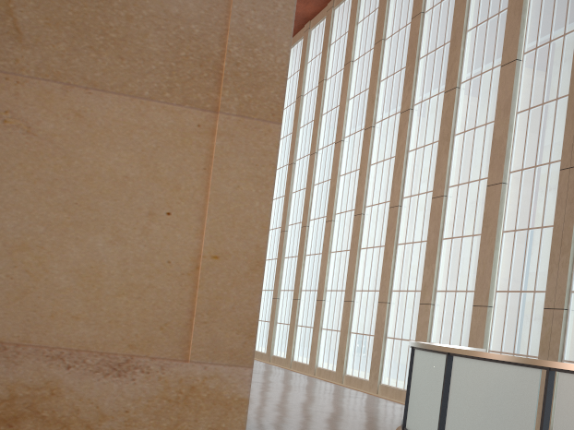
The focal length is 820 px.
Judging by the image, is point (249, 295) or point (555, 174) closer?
point (249, 295)

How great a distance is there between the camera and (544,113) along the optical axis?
2234 cm

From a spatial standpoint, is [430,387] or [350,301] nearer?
[430,387]

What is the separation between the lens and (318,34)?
42165mm

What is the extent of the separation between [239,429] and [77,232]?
2.08m

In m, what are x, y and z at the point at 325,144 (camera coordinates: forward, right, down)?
(38.70, 1.77, -3.23)

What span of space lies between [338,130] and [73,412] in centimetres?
3129

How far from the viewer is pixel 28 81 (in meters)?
6.43

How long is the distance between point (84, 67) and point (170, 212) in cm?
131

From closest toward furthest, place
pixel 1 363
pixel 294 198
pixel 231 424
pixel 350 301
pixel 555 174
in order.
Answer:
pixel 1 363 → pixel 231 424 → pixel 555 174 → pixel 350 301 → pixel 294 198

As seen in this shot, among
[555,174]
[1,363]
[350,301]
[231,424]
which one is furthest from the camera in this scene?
[350,301]

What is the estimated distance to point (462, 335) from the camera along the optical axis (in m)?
24.2

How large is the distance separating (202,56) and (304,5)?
35845 millimetres

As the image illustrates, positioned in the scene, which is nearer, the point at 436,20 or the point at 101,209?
the point at 101,209

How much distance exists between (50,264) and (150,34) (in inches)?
79.5

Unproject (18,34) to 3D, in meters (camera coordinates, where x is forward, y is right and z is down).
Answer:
(6.44, -2.07, -1.38)

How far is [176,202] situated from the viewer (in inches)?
264

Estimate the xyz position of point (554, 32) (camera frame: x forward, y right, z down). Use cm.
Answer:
(2258, 707, -478)

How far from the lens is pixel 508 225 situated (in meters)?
23.0

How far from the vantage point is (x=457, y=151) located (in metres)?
26.5

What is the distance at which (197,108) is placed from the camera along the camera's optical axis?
6.84m

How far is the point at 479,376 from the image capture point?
1153 cm

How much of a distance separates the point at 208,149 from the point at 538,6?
19054 millimetres
